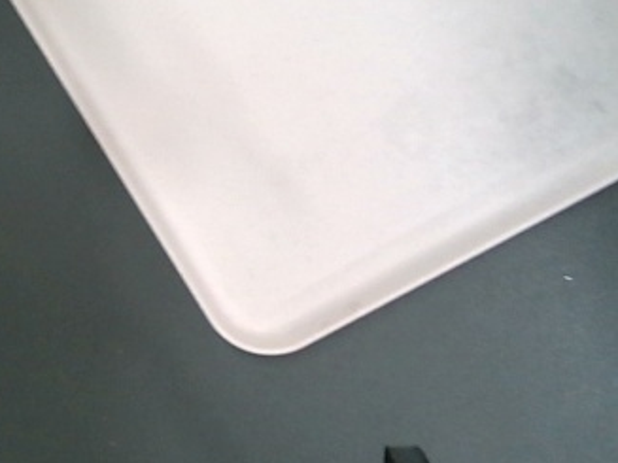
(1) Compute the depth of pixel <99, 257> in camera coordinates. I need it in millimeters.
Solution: 378
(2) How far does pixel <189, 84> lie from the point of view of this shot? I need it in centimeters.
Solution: 35.9
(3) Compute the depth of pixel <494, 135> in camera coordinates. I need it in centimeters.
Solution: 37.2
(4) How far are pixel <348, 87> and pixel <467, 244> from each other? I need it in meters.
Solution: 0.100
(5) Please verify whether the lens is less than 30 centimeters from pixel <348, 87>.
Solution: no
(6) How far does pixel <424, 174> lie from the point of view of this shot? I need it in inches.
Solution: 14.8
